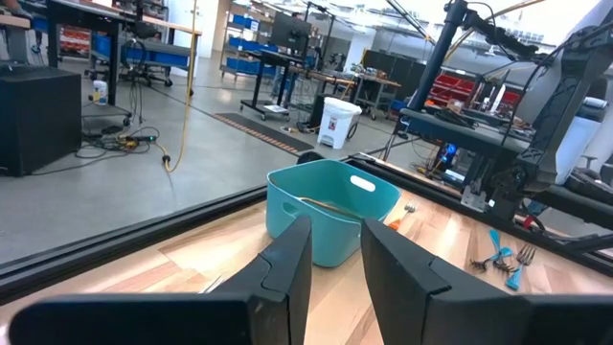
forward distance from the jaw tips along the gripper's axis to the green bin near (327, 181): 421 mm
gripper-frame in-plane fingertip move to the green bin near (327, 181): right: 20 mm, down: 143 mm
